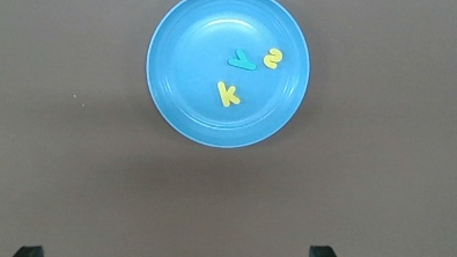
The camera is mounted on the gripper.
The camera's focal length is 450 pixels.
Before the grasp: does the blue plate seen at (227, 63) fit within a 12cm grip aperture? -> No.
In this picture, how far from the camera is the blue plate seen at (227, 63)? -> Approx. 56.2cm.
